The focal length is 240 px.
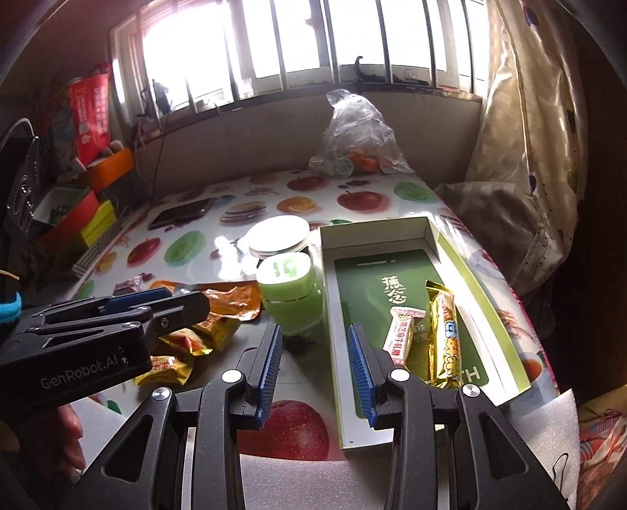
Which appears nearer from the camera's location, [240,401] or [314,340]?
[240,401]

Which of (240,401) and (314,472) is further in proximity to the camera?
(314,472)

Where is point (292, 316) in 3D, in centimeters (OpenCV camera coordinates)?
(-1.7, 4.2, 20.4)

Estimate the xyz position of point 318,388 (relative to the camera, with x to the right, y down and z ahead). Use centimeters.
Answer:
(0.5, 9.9, 18.1)

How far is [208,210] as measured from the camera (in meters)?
0.487

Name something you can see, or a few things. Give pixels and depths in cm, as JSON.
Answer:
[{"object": "small white-and-pink bar", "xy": [401, 334], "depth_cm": 18.3}, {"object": "open green box", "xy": [451, 251], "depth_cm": 23.6}, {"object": "long gold bar", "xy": [445, 334], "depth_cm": 17.1}]

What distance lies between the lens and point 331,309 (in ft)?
0.783

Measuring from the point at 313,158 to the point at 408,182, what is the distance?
0.226 meters

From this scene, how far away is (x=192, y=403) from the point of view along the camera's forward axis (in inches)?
2.60

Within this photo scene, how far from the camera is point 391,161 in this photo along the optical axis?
0.439 m

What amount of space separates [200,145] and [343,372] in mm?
691

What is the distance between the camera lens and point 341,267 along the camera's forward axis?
0.927ft

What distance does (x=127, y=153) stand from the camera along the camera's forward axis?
1.746 feet

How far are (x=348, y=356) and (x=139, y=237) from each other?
51.6 cm

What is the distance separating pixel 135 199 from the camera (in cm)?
63.1

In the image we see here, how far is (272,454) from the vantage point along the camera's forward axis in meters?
0.140

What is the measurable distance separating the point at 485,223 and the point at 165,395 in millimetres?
655

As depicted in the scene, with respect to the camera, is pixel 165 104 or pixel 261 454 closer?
pixel 261 454
